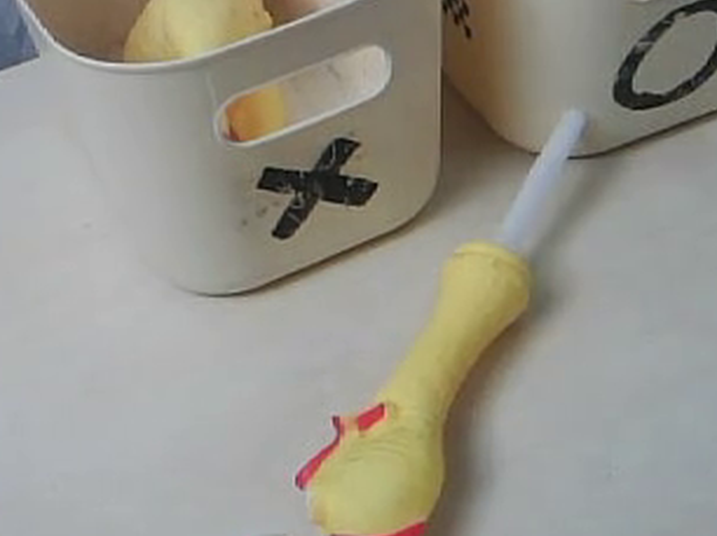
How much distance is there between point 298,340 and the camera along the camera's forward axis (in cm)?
52.8

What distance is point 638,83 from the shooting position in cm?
56.5

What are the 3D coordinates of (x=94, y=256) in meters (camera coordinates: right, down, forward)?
(-0.134, -0.006, 0.581)

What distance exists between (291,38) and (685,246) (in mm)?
217

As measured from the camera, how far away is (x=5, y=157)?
2.111ft

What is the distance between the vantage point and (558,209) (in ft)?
1.879

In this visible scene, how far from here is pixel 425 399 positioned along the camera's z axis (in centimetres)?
46.1

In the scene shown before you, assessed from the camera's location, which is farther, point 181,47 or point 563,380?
point 181,47

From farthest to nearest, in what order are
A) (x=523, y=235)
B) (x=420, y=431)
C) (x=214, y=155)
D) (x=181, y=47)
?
(x=181, y=47)
(x=523, y=235)
(x=214, y=155)
(x=420, y=431)

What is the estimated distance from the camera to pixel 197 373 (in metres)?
0.519

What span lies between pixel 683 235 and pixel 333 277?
165mm

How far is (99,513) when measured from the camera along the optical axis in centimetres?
47.1

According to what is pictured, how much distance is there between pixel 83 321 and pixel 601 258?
24.8 centimetres

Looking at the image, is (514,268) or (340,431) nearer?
(340,431)

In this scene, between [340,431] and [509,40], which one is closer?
[340,431]

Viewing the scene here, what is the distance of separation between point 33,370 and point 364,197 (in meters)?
0.174

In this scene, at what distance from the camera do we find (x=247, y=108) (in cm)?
60.1

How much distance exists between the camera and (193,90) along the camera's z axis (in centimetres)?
44.7

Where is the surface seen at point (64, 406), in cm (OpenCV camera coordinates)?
(-13.3, 6.2, 51.3)

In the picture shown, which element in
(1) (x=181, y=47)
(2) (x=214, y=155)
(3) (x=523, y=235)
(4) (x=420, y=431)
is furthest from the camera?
(1) (x=181, y=47)

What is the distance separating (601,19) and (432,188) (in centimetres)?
11.1

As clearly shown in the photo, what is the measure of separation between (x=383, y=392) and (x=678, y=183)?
0.204 m

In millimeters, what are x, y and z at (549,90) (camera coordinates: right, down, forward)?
(91, -85, 561)
